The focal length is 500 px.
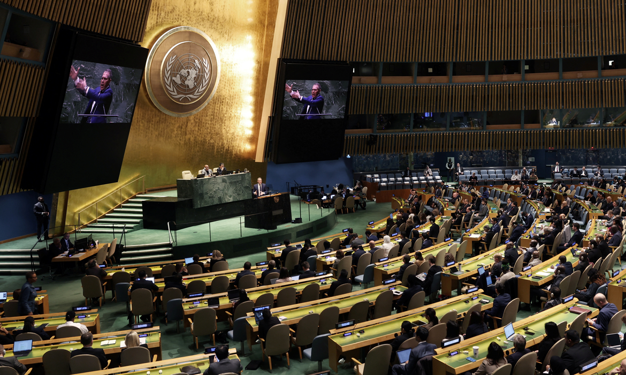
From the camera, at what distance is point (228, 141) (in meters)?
22.0

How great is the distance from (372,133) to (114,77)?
14.0 metres

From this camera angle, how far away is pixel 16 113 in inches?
503

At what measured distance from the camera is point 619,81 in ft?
81.0

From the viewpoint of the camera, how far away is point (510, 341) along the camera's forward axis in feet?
22.0

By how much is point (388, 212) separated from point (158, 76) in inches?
438

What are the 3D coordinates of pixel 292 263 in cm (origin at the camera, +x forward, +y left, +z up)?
(1233, 49, -187)

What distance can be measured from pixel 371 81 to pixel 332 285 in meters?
17.3

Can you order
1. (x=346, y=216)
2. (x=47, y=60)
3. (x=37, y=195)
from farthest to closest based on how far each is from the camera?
1. (x=346, y=216)
2. (x=37, y=195)
3. (x=47, y=60)

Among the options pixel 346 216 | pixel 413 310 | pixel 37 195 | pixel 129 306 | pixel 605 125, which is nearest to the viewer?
pixel 413 310

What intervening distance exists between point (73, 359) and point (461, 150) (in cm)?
2318

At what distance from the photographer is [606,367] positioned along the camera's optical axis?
5613 mm

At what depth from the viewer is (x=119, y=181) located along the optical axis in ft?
60.1

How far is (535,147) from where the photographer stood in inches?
1037

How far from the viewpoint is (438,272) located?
1001 centimetres

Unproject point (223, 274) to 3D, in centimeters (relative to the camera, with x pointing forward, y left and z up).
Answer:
(1080, 192, -186)

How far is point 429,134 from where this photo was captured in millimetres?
26172

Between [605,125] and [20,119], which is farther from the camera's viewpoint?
[605,125]

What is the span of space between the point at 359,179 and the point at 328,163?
7.31 feet

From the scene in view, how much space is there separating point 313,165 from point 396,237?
12181 mm

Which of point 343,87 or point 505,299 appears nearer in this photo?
point 505,299

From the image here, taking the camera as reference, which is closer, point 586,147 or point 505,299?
point 505,299

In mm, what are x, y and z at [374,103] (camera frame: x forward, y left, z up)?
(24766, -3041, 4147)
